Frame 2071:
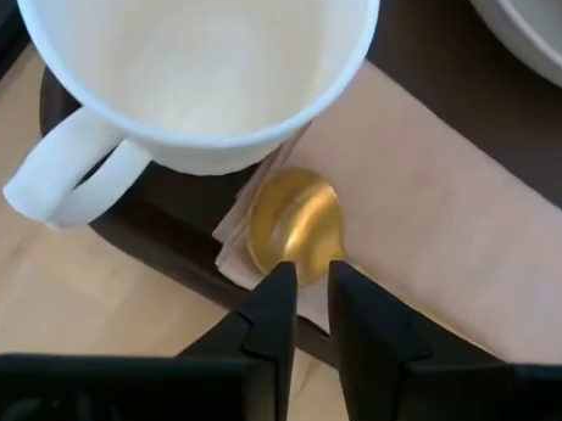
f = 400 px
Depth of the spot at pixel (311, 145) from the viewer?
18.6 cm
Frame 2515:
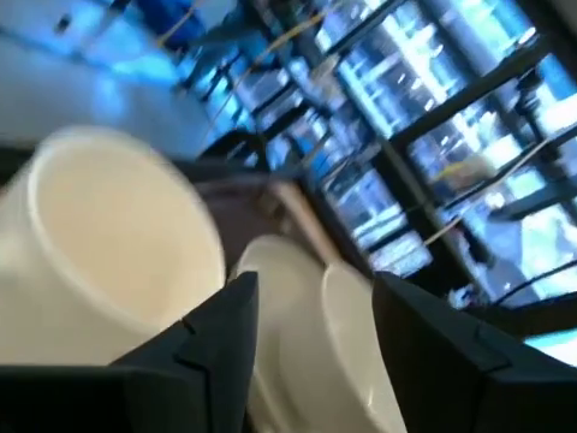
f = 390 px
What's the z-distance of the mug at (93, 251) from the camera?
15.3 cm
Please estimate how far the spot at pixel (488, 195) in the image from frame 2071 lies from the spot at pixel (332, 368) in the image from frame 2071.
11.7 cm
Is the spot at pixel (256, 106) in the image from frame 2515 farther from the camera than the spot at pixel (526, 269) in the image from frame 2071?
yes
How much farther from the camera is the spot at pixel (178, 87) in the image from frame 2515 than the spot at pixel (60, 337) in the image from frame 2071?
249.4 cm
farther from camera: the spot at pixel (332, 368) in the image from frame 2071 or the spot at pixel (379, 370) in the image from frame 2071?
the spot at pixel (332, 368) in the image from frame 2071
